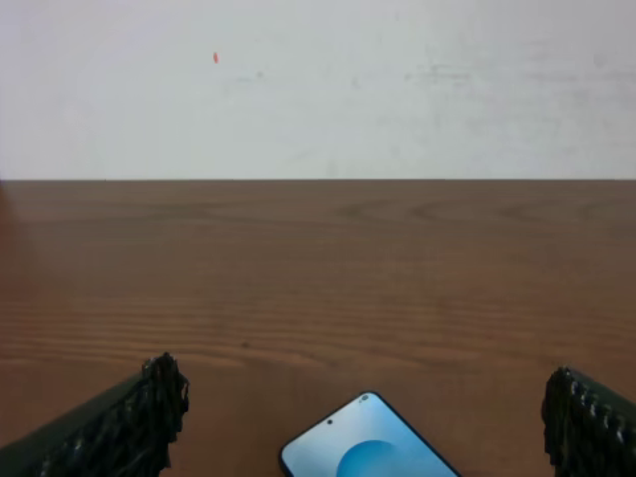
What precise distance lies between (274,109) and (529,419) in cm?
46.9

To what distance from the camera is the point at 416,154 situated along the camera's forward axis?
59.0cm

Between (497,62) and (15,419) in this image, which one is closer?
(15,419)

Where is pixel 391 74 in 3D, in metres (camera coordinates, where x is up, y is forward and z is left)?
(0.209, 0.542, -0.095)

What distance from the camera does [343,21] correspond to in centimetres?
51.8

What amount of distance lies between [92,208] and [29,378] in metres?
0.29

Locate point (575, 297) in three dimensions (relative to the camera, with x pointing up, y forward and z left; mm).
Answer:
(-53, 366, -233)

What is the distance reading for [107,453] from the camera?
78 mm

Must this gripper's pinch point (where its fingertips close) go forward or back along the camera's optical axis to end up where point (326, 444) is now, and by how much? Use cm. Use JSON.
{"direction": "forward", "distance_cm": 16.4}

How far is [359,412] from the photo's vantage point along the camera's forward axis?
0.902ft

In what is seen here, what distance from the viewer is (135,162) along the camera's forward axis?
64.3 cm

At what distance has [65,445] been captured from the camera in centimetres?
6.7

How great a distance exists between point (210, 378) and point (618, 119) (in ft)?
1.93

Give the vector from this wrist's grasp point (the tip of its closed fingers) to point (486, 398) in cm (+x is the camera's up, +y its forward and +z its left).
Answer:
(-7.7, 19.1, -10.8)

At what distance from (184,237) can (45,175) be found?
0.31 meters

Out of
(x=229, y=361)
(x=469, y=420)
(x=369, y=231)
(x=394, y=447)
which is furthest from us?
(x=369, y=231)

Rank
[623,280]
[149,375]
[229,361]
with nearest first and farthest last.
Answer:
[149,375], [229,361], [623,280]

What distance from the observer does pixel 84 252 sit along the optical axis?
0.49 metres

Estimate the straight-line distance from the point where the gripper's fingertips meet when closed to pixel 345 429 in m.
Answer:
0.19

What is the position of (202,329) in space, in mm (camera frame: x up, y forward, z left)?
(-76, 372, 95)

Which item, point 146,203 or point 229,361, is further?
point 146,203

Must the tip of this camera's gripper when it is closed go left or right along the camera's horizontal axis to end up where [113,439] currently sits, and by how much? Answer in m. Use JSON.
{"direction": "left", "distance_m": 0.045}

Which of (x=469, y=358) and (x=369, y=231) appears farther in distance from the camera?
(x=369, y=231)

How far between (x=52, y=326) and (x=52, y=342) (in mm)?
23

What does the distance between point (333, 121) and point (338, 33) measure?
10.8 cm

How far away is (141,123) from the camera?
0.61 meters

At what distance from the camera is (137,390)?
0.284ft
